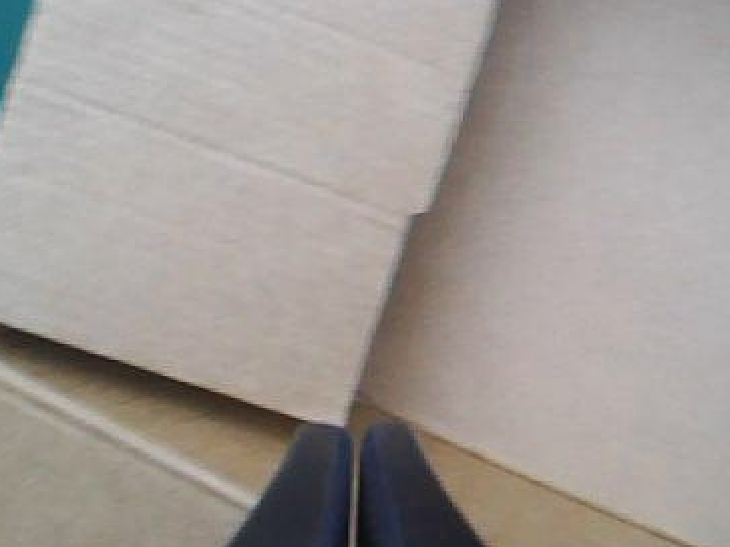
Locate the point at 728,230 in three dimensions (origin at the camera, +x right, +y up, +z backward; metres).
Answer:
(0.106, 0.013, -0.293)

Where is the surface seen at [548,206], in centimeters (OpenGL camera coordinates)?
(5.6, 2.1, -30.7)

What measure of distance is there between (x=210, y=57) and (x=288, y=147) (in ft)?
0.083

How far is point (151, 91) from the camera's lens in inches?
8.19

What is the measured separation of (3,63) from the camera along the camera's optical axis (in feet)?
1.206

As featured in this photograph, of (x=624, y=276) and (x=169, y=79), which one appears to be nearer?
(x=169, y=79)

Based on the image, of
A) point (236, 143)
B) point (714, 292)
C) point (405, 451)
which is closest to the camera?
point (405, 451)

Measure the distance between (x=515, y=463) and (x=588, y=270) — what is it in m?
0.062

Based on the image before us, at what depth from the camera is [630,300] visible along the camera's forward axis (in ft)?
0.979

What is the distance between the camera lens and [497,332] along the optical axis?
306mm

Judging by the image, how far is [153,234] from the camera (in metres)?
0.208

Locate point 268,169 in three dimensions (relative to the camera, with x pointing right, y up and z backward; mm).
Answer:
(-20, 22, -208)

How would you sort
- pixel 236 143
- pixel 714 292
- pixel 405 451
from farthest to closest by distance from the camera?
pixel 714 292, pixel 236 143, pixel 405 451

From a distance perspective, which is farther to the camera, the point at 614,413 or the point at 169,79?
the point at 614,413

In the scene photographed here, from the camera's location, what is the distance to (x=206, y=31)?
0.208 meters

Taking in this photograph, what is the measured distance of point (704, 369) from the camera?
29.2cm

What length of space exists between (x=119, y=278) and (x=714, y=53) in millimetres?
192

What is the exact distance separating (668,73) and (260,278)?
159 millimetres

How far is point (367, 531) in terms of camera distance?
100mm

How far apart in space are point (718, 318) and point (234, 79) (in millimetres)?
164

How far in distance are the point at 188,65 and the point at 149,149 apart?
0.064 ft

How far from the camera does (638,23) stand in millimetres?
305

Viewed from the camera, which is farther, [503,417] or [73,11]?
[503,417]
